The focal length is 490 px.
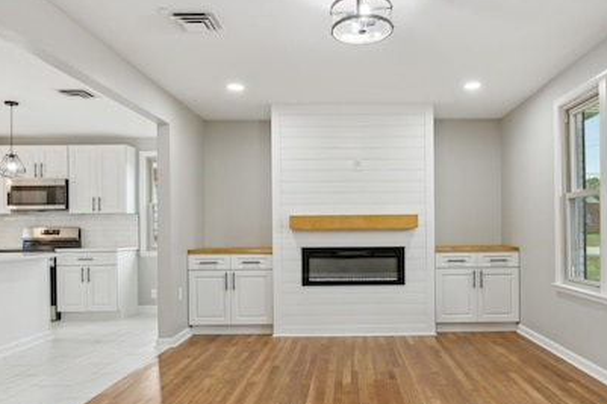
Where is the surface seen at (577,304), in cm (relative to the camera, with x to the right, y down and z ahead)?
(229, 86, 381)

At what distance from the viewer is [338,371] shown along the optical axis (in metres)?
3.91

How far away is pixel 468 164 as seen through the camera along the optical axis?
6.03 meters

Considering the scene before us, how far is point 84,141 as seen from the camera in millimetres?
7608

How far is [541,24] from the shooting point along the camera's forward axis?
130 inches

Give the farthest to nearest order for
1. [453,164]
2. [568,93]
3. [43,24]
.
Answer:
[453,164] > [568,93] > [43,24]

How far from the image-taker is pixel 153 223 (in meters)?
7.56

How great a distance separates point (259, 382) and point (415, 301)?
222 centimetres

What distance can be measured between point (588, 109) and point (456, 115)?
201cm

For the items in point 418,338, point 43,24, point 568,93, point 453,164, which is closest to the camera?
point 43,24

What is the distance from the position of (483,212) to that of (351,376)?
318 centimetres

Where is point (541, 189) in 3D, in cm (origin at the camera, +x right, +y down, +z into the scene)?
(238, -12, 469)

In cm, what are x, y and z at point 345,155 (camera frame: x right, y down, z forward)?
(49, -51, 549)

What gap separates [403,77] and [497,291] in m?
2.57

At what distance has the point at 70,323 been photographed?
673cm

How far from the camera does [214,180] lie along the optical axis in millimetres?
6332

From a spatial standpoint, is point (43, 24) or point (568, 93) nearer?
point (43, 24)

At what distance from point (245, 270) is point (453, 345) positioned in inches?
95.0

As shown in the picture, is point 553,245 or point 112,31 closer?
point 112,31

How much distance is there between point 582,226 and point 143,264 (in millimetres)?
5849

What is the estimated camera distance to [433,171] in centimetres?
553

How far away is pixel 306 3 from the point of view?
314cm

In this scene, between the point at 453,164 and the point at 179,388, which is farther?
the point at 453,164
